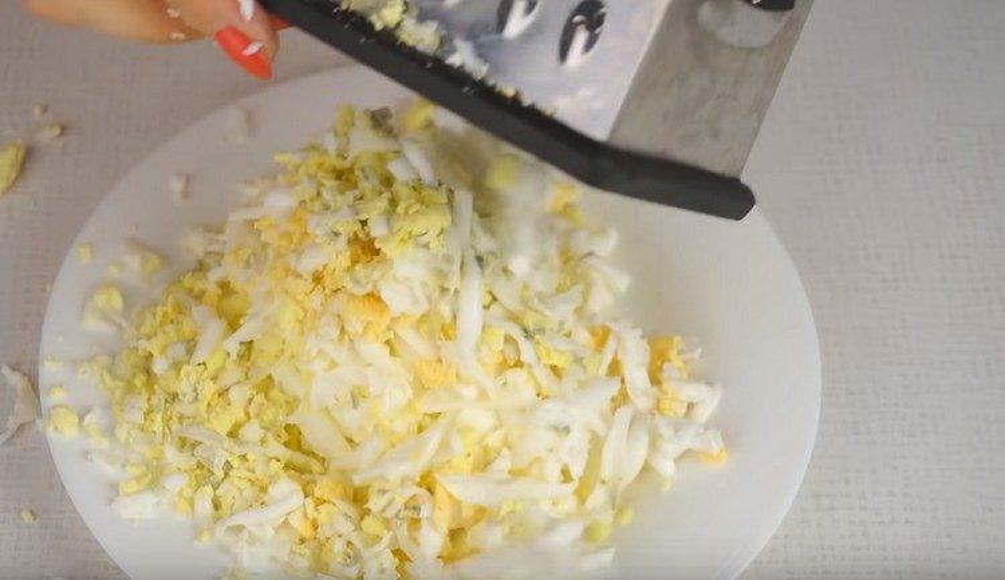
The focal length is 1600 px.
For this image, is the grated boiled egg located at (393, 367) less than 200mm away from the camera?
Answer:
no
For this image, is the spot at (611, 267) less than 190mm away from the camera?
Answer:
no
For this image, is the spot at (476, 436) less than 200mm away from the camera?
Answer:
no
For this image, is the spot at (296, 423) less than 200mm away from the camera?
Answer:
no
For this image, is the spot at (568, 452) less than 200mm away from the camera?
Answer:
no
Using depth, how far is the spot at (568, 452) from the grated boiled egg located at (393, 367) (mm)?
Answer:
48mm
